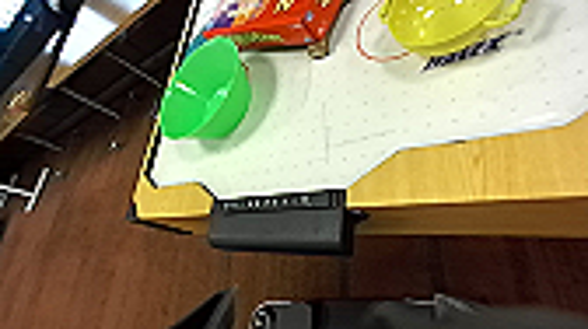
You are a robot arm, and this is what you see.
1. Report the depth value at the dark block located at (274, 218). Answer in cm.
42.2cm.
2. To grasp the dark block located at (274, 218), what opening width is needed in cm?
7.2cm.
